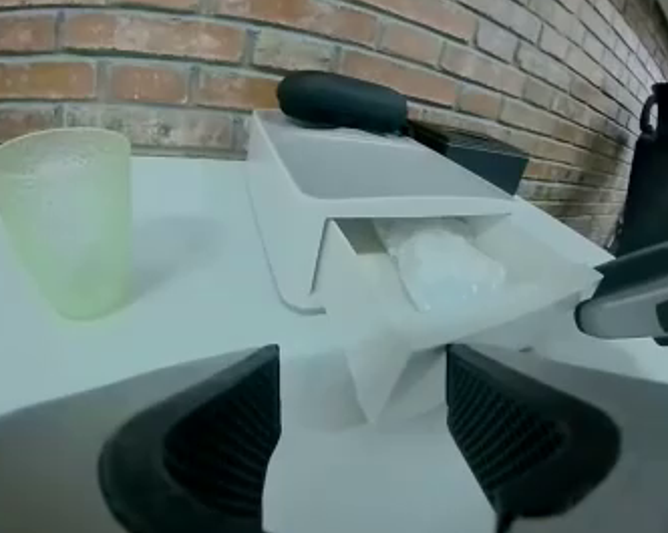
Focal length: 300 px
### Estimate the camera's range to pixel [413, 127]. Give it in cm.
42.7

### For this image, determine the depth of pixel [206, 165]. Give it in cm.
37.3

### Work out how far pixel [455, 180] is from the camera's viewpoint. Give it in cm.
24.0

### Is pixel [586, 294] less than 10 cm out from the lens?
No.

